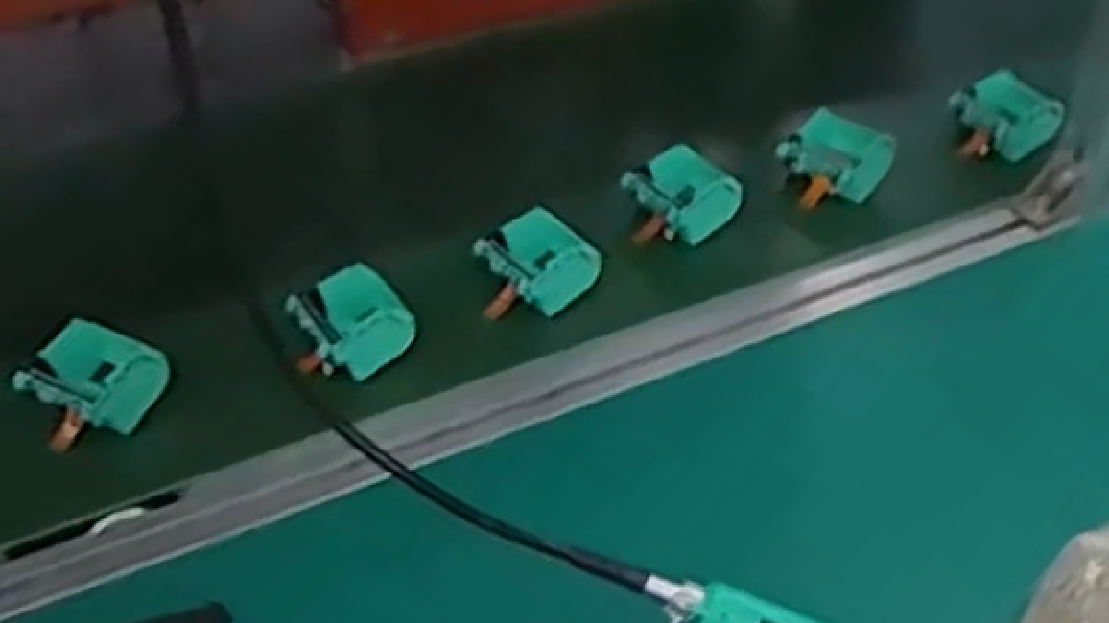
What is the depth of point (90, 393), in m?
0.790
